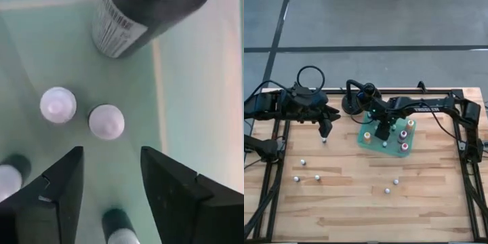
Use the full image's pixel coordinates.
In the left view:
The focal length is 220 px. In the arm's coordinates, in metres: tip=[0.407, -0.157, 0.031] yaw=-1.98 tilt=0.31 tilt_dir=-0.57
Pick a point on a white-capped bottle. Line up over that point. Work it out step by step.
White-capped bottle: pixel (105, 121)
Where the gripper would land: (109, 146)
Error right in the picture ≈ -0.006 m
Error up in the picture ≈ 0.019 m
Picture right, in the arm's axes = (cos(yaw), sin(yaw)) = (cos(-1.98), sin(-1.98)) = (-0.398, -0.917)
Picture up, in the arm's axes = (-sin(yaw), cos(yaw)) = (0.917, -0.398)
Move = error right × picture right + error up × picture up = -0.006 × (-0.398, -0.917) + 0.019 × (0.917, -0.398) = (0.020, -0.002) m
Target = tip + move = (0.407, -0.157) + (0.020, -0.002) = (0.427, -0.159) m
Distance to move = √(0.020² + (-0.002)²) = 0.02010 m
Lined up to begin with (within 0.02 m)? 0.02010 ≥ 0.02, so no
